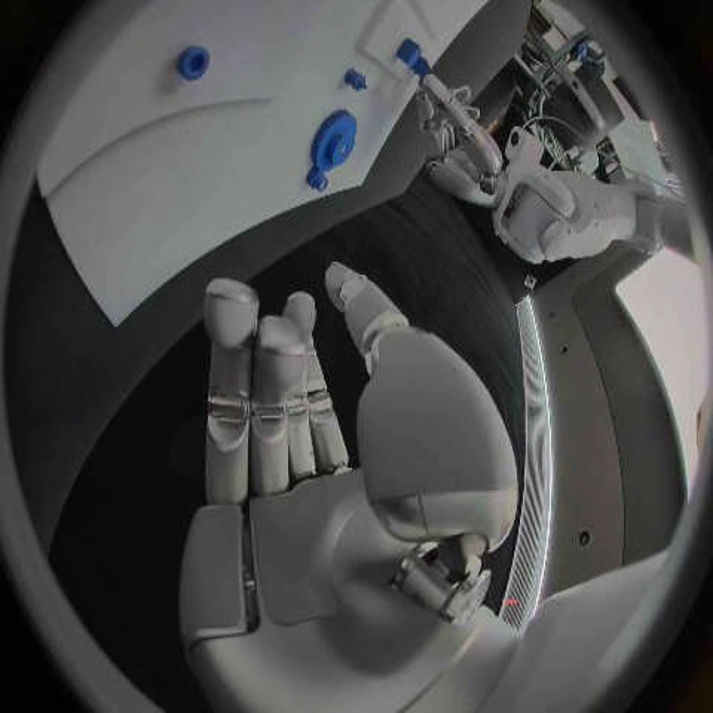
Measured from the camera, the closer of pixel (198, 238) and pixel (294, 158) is pixel (198, 238).
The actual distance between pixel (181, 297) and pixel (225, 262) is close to 58 millimetres.
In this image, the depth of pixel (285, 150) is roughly 139 millimetres.
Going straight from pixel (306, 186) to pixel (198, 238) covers 138 millimetres.
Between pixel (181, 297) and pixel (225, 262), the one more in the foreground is pixel (181, 297).
